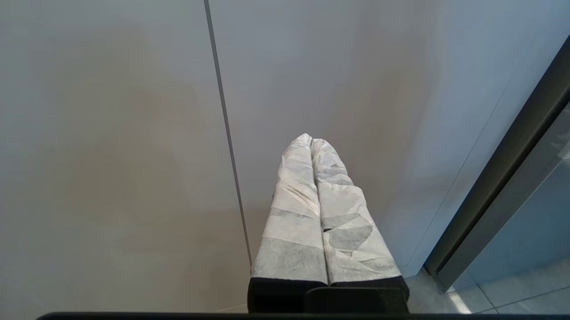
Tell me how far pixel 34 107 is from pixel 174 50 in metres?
0.170

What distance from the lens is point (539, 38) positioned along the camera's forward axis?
16.47 inches

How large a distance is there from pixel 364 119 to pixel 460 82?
15.7cm

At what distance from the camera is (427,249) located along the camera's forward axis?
82.5 centimetres

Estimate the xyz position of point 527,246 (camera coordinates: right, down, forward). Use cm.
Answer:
(64.9, 22.3, 76.1)

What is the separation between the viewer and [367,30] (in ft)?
1.148

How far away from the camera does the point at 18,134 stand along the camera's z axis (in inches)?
13.25

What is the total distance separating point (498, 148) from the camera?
59.5 cm

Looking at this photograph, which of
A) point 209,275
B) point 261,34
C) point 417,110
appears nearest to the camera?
point 261,34

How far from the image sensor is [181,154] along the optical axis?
410 millimetres

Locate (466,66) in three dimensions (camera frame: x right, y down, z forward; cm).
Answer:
(26.7, -14.2, 42.0)

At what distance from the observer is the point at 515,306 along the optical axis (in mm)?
873

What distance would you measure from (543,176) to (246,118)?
556 millimetres

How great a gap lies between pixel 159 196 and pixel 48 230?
17.7 cm

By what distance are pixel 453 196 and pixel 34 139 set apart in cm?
76.5

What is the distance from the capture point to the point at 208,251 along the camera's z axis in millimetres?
584

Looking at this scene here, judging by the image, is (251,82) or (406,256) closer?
(251,82)

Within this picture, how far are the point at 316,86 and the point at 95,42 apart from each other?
253 millimetres

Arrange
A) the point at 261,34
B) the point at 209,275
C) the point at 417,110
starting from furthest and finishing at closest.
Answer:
1. the point at 209,275
2. the point at 417,110
3. the point at 261,34

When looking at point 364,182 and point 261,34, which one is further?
point 364,182

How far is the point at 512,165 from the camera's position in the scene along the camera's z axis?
0.586 meters

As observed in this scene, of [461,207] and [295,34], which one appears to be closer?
[295,34]

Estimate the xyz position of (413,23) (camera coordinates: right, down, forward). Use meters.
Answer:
(0.161, -0.174, 0.357)
